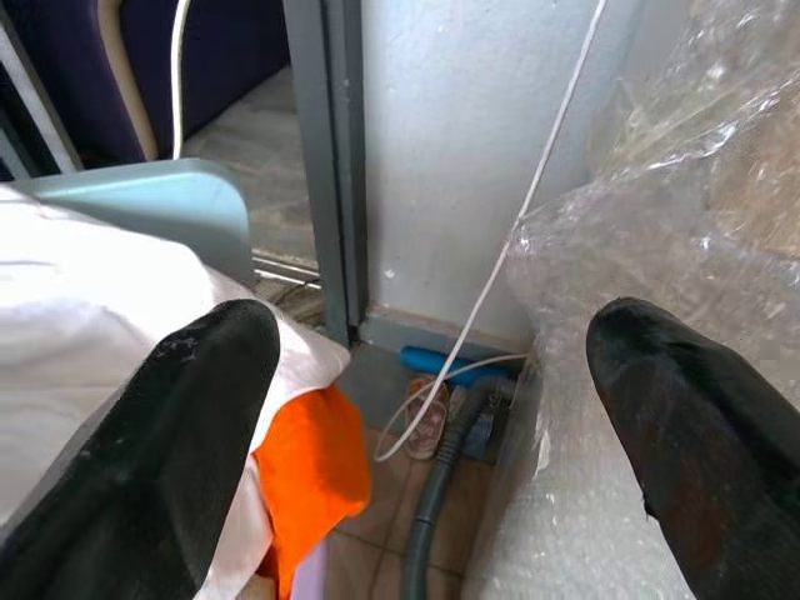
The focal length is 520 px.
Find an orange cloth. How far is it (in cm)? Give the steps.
Pixel: (313, 453)
Edge pixels: (263, 495), (368, 489)
Apparent size = √((368 - 263)² + (495 - 489)²) = 105 px
Physical size ≈ 5.1 cm
Depth = focal length · physical size / apparent size = 520 · 5.1 / 105 = 25.3 cm
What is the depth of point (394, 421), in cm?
92.2
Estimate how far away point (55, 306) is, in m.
0.291
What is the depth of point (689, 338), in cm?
7.9
